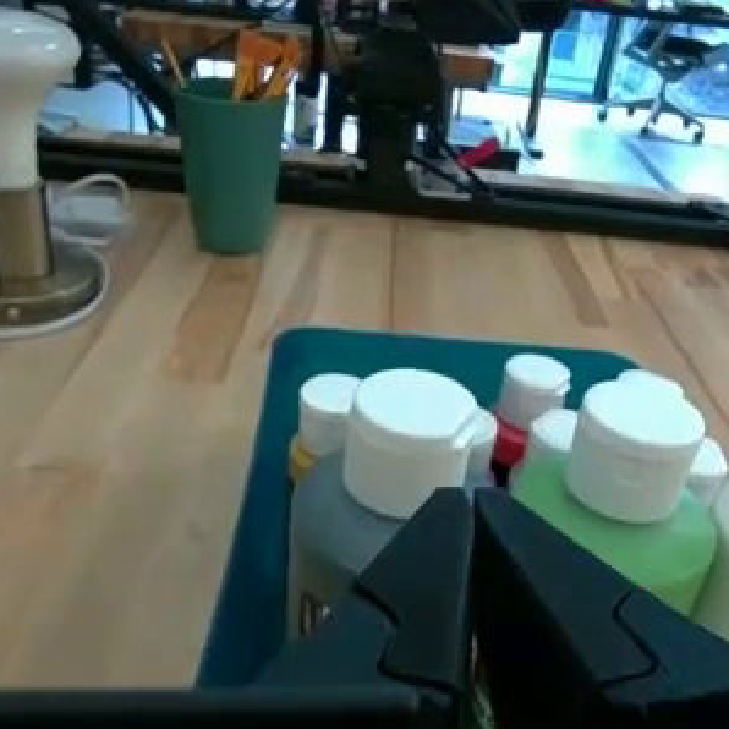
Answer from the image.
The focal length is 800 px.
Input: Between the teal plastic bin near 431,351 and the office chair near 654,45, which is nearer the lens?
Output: the teal plastic bin
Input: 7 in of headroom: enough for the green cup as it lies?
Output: yes
